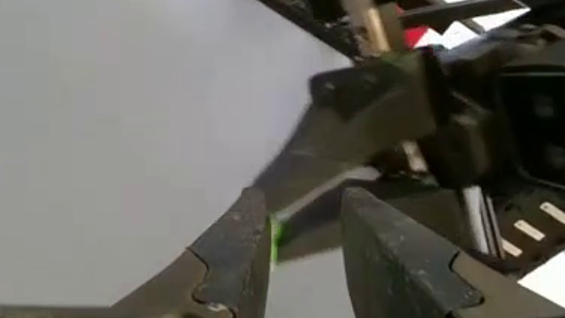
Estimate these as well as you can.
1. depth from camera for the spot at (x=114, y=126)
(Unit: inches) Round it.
13
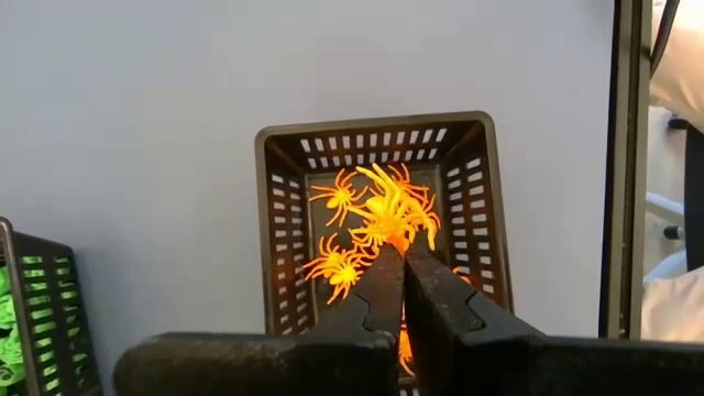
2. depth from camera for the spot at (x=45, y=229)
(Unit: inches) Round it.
8
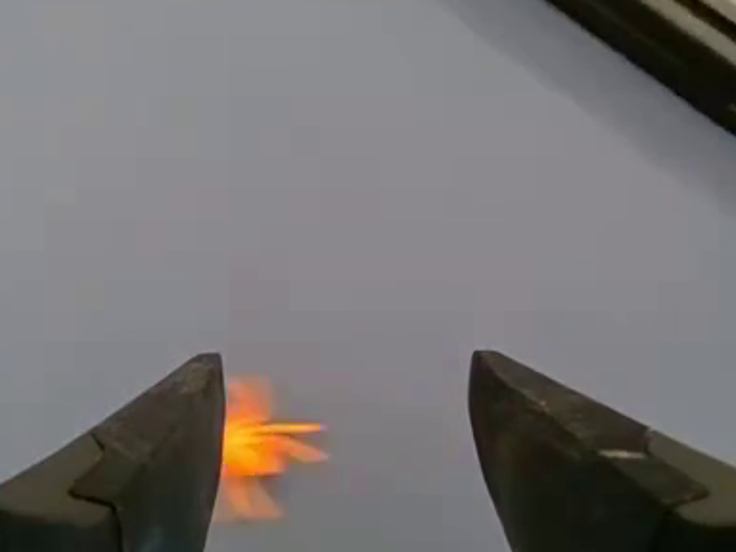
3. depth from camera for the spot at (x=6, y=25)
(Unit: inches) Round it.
7
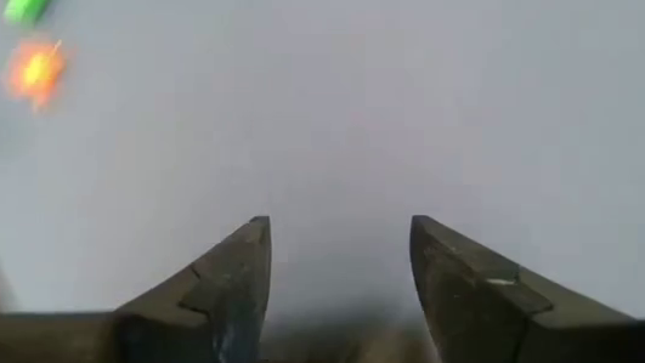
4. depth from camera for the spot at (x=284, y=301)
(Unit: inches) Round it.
8
